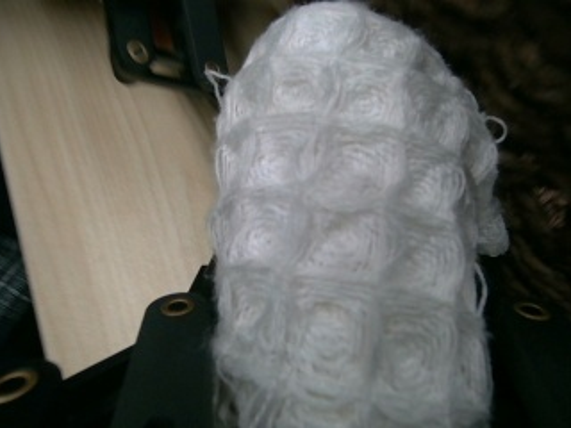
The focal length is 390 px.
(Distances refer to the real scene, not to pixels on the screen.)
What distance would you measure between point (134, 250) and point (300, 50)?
4.16 inches

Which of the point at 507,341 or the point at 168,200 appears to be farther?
the point at 168,200

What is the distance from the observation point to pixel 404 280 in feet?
0.202

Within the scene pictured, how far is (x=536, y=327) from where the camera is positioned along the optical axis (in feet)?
0.219

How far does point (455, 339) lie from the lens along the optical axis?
61 millimetres

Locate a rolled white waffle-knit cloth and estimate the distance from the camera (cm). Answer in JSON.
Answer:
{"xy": [350, 222], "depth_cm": 6.3}

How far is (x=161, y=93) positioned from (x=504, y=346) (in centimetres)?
16.8

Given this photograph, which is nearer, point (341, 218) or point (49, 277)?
point (341, 218)

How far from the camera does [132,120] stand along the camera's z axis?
6.85 inches

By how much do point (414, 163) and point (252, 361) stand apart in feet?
0.140

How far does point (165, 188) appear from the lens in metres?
0.158

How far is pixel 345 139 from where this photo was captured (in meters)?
0.068

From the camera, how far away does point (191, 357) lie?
0.200 ft

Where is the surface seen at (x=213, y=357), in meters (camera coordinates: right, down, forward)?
(-0.012, 0.023, 0.063)

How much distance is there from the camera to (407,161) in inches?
2.63

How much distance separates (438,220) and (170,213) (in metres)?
0.113

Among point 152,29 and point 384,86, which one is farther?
point 152,29

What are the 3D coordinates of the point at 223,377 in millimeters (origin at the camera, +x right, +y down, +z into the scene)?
(-10, 26, 63)
